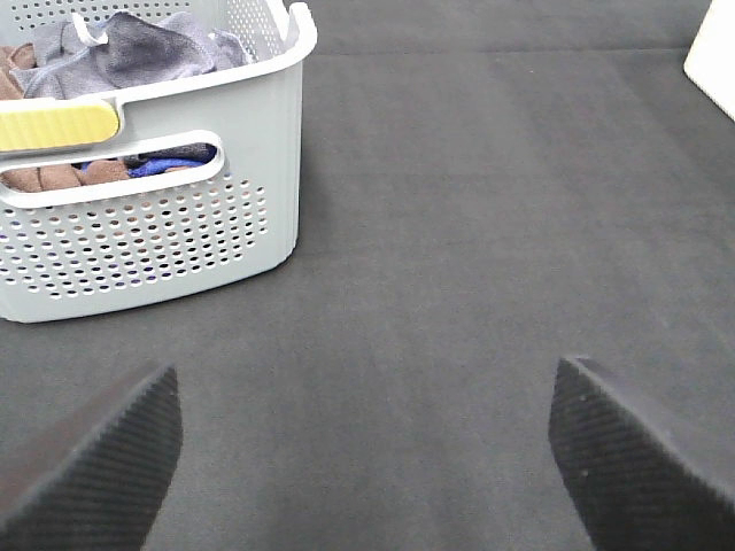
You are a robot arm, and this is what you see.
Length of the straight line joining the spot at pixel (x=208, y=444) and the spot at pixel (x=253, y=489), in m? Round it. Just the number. 0.04
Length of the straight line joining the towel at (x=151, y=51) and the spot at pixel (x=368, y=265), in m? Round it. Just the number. 0.25
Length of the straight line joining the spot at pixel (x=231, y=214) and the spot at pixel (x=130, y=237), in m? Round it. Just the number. 0.06
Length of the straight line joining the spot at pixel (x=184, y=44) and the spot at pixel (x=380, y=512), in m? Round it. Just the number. 0.40
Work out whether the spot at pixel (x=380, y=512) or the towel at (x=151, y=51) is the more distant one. towel at (x=151, y=51)
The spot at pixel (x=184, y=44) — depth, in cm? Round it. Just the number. 49
